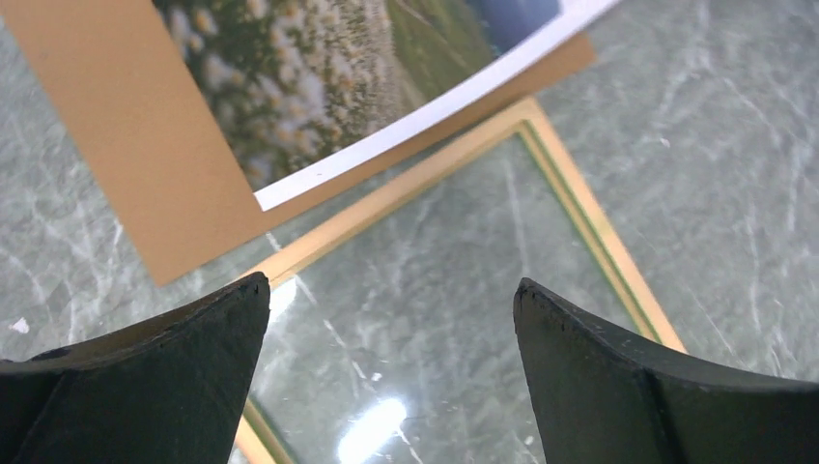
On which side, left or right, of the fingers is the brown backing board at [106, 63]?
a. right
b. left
b
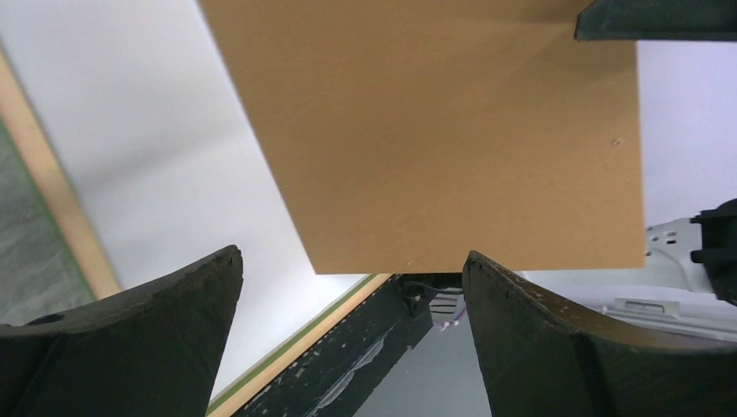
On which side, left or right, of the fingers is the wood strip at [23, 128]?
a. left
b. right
a
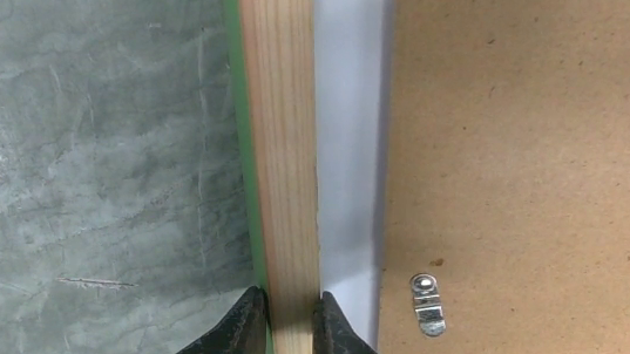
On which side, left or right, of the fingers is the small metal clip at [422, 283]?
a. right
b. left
a
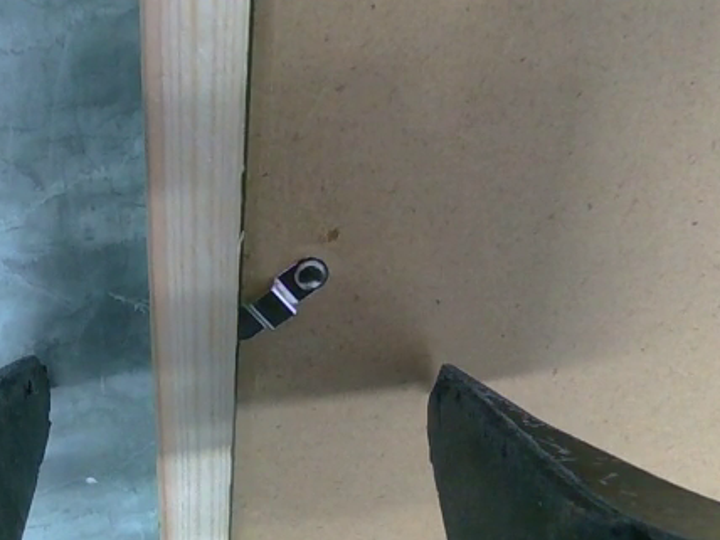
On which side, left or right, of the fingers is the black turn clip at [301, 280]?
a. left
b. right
b
